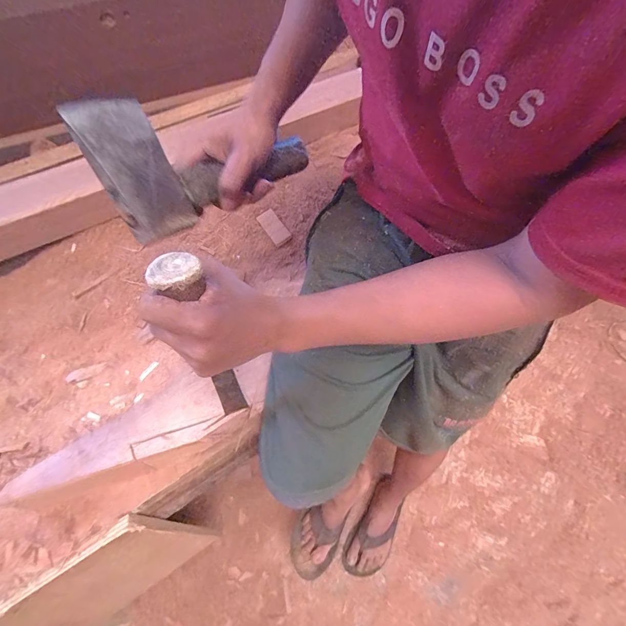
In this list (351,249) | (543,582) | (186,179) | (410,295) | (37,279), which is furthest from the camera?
(543,582)

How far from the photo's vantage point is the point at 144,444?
421 mm

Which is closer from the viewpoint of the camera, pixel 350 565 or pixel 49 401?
pixel 49 401

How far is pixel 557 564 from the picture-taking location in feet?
3.078

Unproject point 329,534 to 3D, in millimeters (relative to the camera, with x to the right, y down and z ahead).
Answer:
(36, 481, 743)

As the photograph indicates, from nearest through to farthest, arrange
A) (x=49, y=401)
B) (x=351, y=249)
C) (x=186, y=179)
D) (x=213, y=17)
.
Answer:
(x=186, y=179) → (x=351, y=249) → (x=49, y=401) → (x=213, y=17)

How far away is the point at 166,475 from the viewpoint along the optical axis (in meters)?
0.461

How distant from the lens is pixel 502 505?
1.043m

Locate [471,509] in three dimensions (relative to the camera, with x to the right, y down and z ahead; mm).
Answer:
(480, 596, 1038)

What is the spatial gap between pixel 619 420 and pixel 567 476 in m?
0.329

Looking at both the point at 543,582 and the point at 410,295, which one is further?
the point at 543,582

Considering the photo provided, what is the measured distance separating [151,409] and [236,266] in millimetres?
324

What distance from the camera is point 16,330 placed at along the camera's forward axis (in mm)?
607

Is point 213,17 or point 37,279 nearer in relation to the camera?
point 37,279

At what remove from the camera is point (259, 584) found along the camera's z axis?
94.3 cm

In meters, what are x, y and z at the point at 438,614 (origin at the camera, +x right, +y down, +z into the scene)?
(0.333, 0.802, 0.909)

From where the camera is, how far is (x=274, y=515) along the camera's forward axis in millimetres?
1042

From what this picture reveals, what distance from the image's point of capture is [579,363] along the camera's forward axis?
1.321 m

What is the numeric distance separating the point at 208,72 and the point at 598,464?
1.969 m

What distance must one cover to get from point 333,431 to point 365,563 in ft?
2.635

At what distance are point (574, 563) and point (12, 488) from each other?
1.294 meters

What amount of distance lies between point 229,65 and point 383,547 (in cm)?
176.2

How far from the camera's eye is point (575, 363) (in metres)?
1.319
